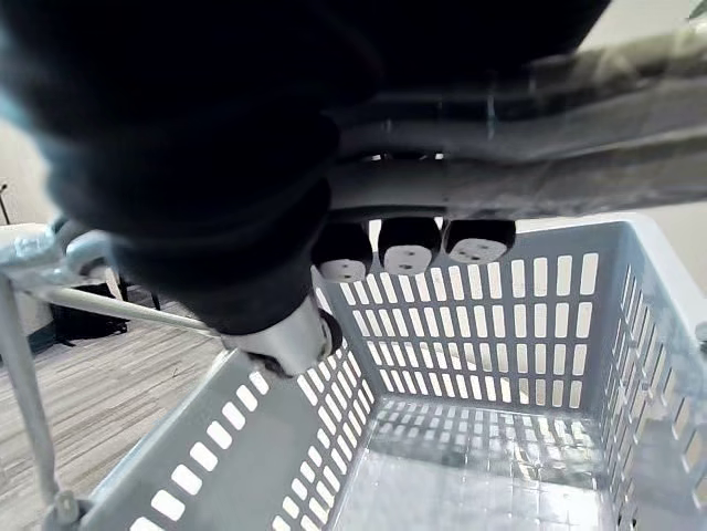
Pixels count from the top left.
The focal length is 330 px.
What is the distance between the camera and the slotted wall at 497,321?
About 281 mm.
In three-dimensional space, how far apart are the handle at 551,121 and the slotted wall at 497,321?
About 239 mm.
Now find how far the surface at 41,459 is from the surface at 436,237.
About 229 mm.
